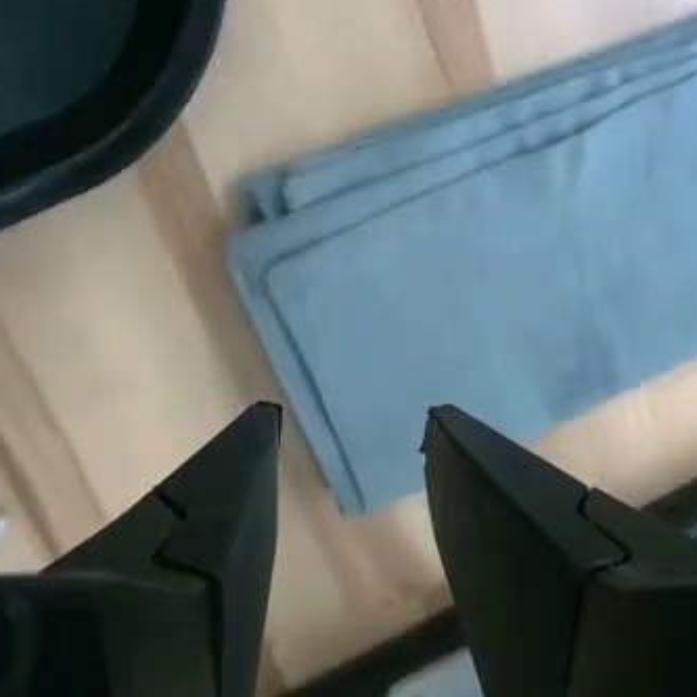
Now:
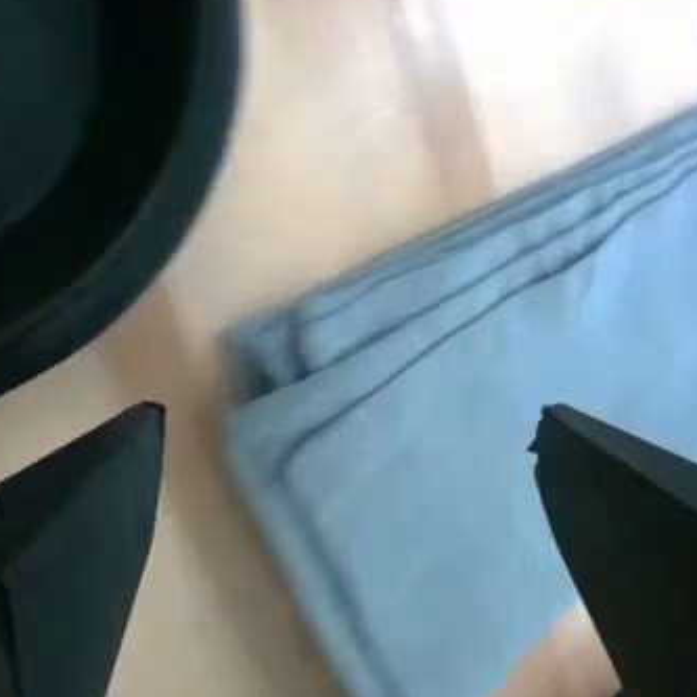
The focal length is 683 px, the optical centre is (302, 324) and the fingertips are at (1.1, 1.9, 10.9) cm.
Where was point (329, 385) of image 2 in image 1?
[304, 223]
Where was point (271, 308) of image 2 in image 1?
[272, 162]
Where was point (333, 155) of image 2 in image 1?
[335, 46]
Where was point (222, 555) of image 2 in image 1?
[227, 339]
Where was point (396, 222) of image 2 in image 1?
[391, 101]
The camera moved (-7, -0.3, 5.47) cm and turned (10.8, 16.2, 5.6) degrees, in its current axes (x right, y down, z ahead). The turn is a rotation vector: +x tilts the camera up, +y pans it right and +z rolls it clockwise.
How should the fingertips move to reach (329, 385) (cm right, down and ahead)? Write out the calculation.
Same point in image 1: (304, 223)
Lens distortion: small
Without the rotation = (304, 223) rotated by (-10.8, -16.2, -5.6) degrees = (103, 362)
Disparity in x = 103 - 329 = -226 px
Pixels from centre = 103 - 302 = -199 px
Depth = (focal length * move right - pixels from centre * move ahead) / disparity = (683 * (-7) - (-199) * 5.47) / (-226) = (-4781 - (-1088.53)) / (-226) = -3692.47 / (-226) = 16.3 cm
Right of the camera = (x - centre x) * depth / focal length = (329 - 302) * 16.3 / 683 = 0.6 cm
Down from the camera = (y - centre y) * depth / focal length = (385 - 324) * 16.3 / 683 = 1.5 cm
Offset = (right, down, depth) - fingertips = (0.6, 1.5, 16.3) - (1.1, 1.9, 10.9) = (-0.5, -0.4, 5.4) cm
Between the fingers? no
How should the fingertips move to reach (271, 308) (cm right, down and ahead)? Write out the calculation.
Same point in image 1: (272, 162)
Lens distortion: small
Without the rotation = (272, 162) rotated by (-10.8, -16.2, -5.6) degrees = (64, 302)
Disparity in x = 64 - 271 = -207 px
Pixels from centre = 64 - 302 = -238 px
Depth = (focal length * move right - pixels from centre * move ahead) / disparity = (683 * (-7) - (-238) * 5.47) / (-207) = (-4781 - (-1301.86)) / (-207) = -3479.14 / (-207) = 16.8 cm
Right of the camera = (x - centre x) * depth / focal length = (271 - 302) * 16.8 / 683 = -0.8 cm
Down from the camera = (y - centre y) * depth / focal length = (308 - 324) * 16.8 / 683 = -0.4 cm
Offset = (right, down, depth) - fingertips = (-0.8, -0.4, 16.8) - (1.1, 1.9, 10.9) = (-1.9, -2.3, 5.9) cm
Between the fingers? no
